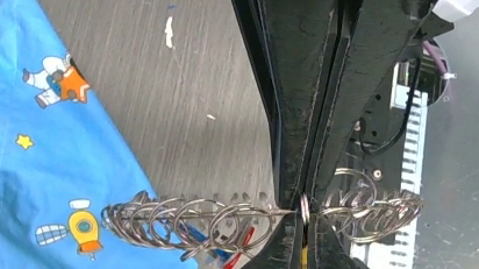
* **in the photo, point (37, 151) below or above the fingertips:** above
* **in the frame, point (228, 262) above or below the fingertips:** below
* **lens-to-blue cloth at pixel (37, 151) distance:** 364 mm
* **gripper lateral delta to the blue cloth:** 216 mm to the left
